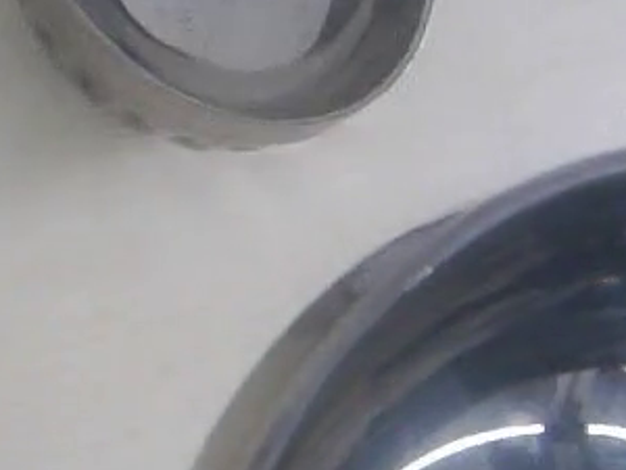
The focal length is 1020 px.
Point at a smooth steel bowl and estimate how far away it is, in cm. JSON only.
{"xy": [226, 30], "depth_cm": 37.3}
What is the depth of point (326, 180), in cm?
37.3
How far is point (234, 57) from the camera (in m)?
0.371
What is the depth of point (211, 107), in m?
0.296
